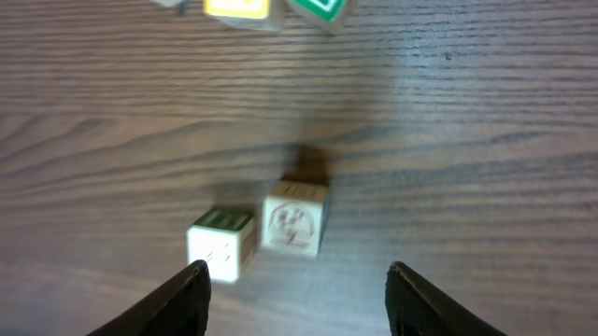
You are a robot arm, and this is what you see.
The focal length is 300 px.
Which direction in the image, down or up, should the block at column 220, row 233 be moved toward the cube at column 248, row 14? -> up
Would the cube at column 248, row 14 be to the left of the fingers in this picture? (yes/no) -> Yes
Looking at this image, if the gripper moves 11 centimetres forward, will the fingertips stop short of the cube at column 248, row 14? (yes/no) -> No
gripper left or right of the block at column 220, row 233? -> right
